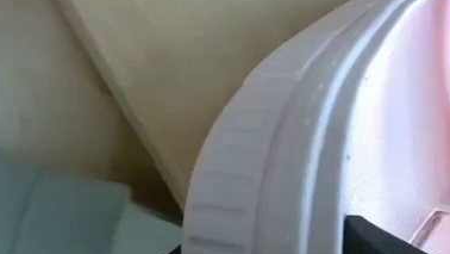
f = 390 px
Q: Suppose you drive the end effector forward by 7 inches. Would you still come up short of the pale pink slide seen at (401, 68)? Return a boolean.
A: False
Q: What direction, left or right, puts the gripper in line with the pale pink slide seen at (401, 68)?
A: Right
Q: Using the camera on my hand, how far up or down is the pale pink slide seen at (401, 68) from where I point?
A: 1.4 inches up
